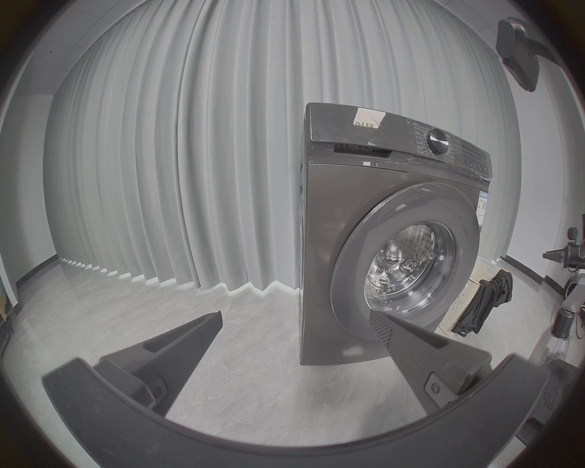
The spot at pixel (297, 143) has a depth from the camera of 71.3 cm.
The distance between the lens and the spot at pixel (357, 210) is 30.9 cm.
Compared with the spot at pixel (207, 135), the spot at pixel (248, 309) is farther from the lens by 14.9 cm.
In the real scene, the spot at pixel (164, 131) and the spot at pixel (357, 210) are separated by 108.1 cm, point to point.
